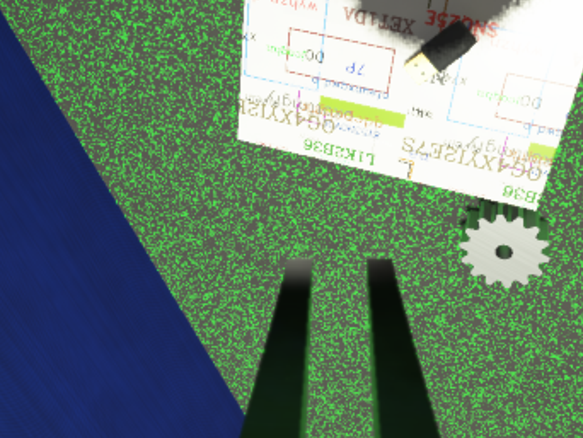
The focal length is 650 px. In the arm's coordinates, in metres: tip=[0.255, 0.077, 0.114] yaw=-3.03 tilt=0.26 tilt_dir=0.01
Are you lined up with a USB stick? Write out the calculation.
USB stick: at (440, 51)
Where the gripper would land: (419, 81)
Error right in the picture ≈ 0.010 m
Error up in the picture ≈ 0.015 m
Picture right, in the arm's axes = (cos(yaw), sin(yaw)) = (cos(-3.03), sin(-3.03)) = (-0.994, -0.111)
Picture up, in the arm's axes = (-sin(yaw), cos(yaw)) = (0.111, -0.994)
Move = error right · picture right + error up · picture up = 0.010 · (-0.994, -0.111) + 0.015 · (0.111, -0.994) = (-0.008, -0.016) m
New position = tip + move = (0.255, 0.077) + (-0.008, -0.016) = (0.247, 0.061) m
Distance to move = √((-0.008)² + (-0.016)²) = 0.018 m
Lined up (within 0.02 m)? 0.018 < 0.02, so yes
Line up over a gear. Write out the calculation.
Gear: at (505, 242)
Where the gripper would land: (419, 81)
Error right in the picture ≈ 0.052 m
Error up in the picture ≈ -0.107 m
Picture right, in the arm's axes = (cos(yaw), sin(yaw)) = (cos(-3.03), sin(-3.03)) = (-0.994, -0.111)
Picture up, in the arm's axes = (-sin(yaw), cos(yaw)) = (0.111, -0.994)
Move = error right · picture right + error up · picture up = 0.052 · (-0.994, -0.111) + (-0.107) · (0.111, -0.994) = (-0.064, 0.101) m
New position = tip + move = (0.255, 0.077) + (-0.064, 0.101) = (0.191, 0.178) m
Distance to move = √((-0.064)² + 0.101²) = 0.120 m
Lined up to begin with (within 0.02 m)? 0.120 ≥ 0.02, so no
